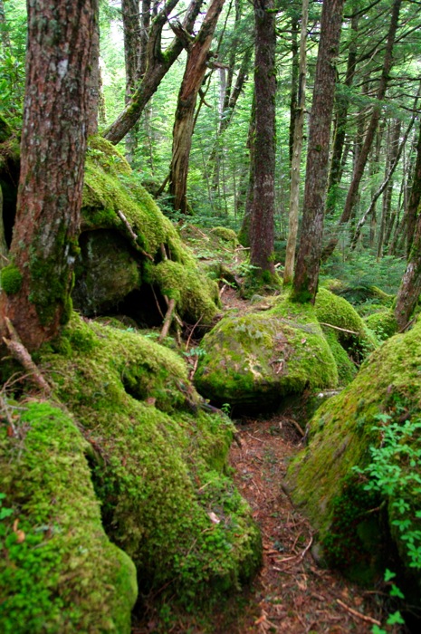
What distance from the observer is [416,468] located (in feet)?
8.72

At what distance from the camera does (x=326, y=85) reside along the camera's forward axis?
21.1ft

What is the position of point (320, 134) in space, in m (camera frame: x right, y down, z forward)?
(1.89, -3.12, 6.50)

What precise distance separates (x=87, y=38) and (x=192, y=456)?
10.9ft

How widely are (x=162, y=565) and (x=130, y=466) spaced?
683mm

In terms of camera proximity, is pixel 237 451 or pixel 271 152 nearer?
pixel 237 451

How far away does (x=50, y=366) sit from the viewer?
292 cm

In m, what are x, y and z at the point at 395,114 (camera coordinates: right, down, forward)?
(6.07, -6.65, 12.49)

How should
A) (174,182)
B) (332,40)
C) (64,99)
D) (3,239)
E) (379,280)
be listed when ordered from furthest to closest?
(379,280) > (174,182) > (332,40) > (3,239) > (64,99)

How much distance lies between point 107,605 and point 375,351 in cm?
340

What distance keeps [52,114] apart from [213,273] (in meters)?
7.16

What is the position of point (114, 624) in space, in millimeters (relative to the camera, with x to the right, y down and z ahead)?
(-473, 1515, 1873)

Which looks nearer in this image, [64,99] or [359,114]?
[64,99]

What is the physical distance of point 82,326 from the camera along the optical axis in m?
3.36

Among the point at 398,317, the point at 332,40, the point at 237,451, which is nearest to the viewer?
the point at 237,451

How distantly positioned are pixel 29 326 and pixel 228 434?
2.34 metres

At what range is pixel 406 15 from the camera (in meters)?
14.0

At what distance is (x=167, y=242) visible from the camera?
22.8 ft

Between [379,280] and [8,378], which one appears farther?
[379,280]

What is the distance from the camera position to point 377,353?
4051 millimetres

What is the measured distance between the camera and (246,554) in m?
2.88

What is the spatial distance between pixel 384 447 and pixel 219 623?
5.51 feet

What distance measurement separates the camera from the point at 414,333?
3.62 metres
